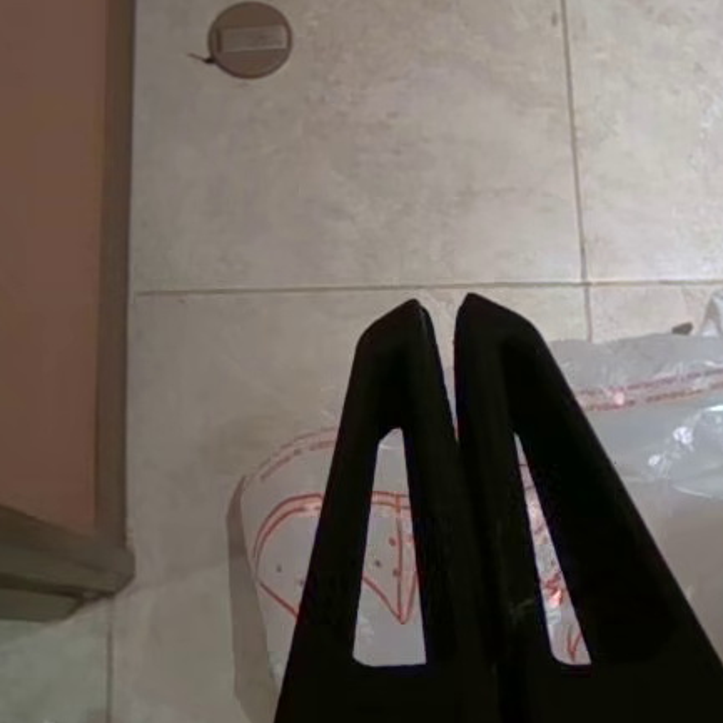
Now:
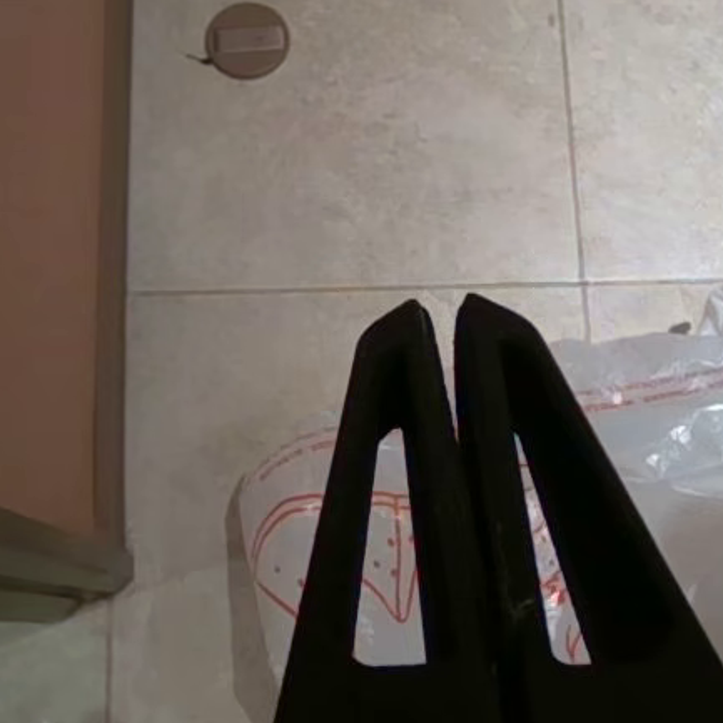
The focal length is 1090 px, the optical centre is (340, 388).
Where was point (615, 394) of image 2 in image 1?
[617, 395]
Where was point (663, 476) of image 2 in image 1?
[665, 477]
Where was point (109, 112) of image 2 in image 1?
[111, 111]
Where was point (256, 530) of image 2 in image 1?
[257, 529]
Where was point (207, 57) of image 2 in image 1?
[210, 56]
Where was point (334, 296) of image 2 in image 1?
[335, 295]
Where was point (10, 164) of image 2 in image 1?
[14, 162]
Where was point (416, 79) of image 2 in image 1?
[419, 79]
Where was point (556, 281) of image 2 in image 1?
[558, 281]
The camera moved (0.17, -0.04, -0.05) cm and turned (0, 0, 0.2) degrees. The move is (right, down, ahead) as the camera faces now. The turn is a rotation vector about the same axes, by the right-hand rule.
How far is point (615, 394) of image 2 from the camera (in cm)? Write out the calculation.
Same point in image 1: (617, 395)
Lens distortion: small
Corrected for the turn = (617, 395) rotated by (0, 0, -0.2) degrees = (617, 394)
Parallax in x = 617 - 615 = 2 px, too small to triangulate
Depth ≈ 56.8 cm
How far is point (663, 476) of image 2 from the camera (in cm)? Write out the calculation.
Same point in image 1: (665, 477)
Lens distortion: small
Corrected for the turn = (665, 477) rotated by (0, 0, -0.2) degrees = (665, 476)
Parallax in x = 665 - 663 = 2 px, too small to triangulate
Depth ≈ 57.5 cm
